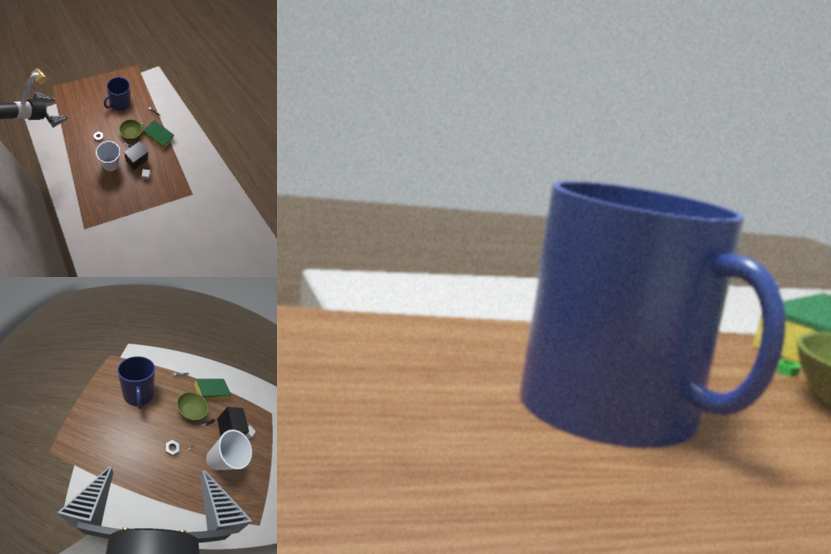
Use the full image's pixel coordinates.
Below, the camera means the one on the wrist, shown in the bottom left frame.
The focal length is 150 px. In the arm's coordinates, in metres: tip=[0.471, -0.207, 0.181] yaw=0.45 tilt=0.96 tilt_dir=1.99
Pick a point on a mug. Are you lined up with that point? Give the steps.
Mug: at (136, 372)
Where the gripper would land if it went straight down: (151, 482)
Error right in the picture ≈ -0.060 m
Error up in the picture ≈ 0.292 m
Picture right, in the arm's axes = (cos(yaw), sin(yaw)) = (cos(0.45), sin(0.45)) = (0.900, 0.435)
Picture up, in the arm's axes = (-sin(yaw), cos(yaw)) = (-0.435, 0.900)
Move = error right × picture right + error up × picture up = -0.060 × (0.900, 0.435) + 0.292 × (-0.435, 0.900) = (-0.181, 0.237) m
New position = tip + move = (0.471, -0.207) + (-0.181, 0.237) = (0.290, 0.030) m
Distance to move = √((-0.181)² + 0.237²) = 0.298 m
Lined up (within 0.02 m)? 0.298 ≥ 0.02, so no
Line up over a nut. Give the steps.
Nut: at (174, 445)
Where the gripper would land if it went straight down: (151, 482)
Error right in the picture ≈ 0.053 m
Error up in the picture ≈ 0.093 m
Picture right, in the arm's axes = (cos(yaw), sin(yaw)) = (cos(0.45), sin(0.45)) = (0.900, 0.435)
Picture up, in the arm's axes = (-sin(yaw), cos(yaw)) = (-0.435, 0.900)
Move = error right × picture right + error up × picture up = 0.053 × (0.900, 0.435) + 0.093 × (-0.435, 0.900) = (0.007, 0.107) m
New position = tip + move = (0.471, -0.207) + (0.007, 0.107) = (0.478, -0.100) m
Distance to move = √(0.007² + 0.107²) = 0.107 m
Lined up already (within 0.02 m)? 0.107 ≥ 0.02, so no
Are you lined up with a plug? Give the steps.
Plug: at (208, 422)
Where the gripper would land if it went straight down: (151, 482)
Error right in the picture ≈ 0.149 m
Error up in the picture ≈ 0.164 m
Picture right, in the arm's axes = (cos(yaw), sin(yaw)) = (cos(0.45), sin(0.45)) = (0.900, 0.435)
Picture up, in the arm's axes = (-sin(yaw), cos(yaw)) = (-0.435, 0.900)
Move = error right × picture right + error up × picture up = 0.149 × (0.900, 0.435) + 0.164 × (-0.435, 0.900) = (0.063, 0.212) m
New position = tip + move = (0.471, -0.207) + (0.063, 0.212) = (0.534, 0.005) m
Distance to move = √(0.063² + 0.212²) = 0.221 m
Lined up (within 0.02 m)? 0.221 ≥ 0.02, so no
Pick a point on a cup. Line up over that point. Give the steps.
Cup: at (230, 451)
Where the gripper would land if it went straight down: (151, 482)
Error right in the picture ≈ 0.195 m
Error up in the picture ≈ 0.078 m
Picture right, in the arm's axes = (cos(yaw), sin(yaw)) = (cos(0.45), sin(0.45)) = (0.900, 0.435)
Picture up, in the arm's axes = (-sin(yaw), cos(yaw)) = (-0.435, 0.900)
Move = error right × picture right + error up × picture up = 0.195 × (0.900, 0.435) + 0.078 × (-0.435, 0.900) = (0.142, 0.155) m
New position = tip + move = (0.471, -0.207) + (0.142, 0.155) = (0.613, -0.052) m
Distance to move = √(0.142² + 0.155²) = 0.210 m
Lined up already (within 0.02 m)? 0.210 ≥ 0.02, so no
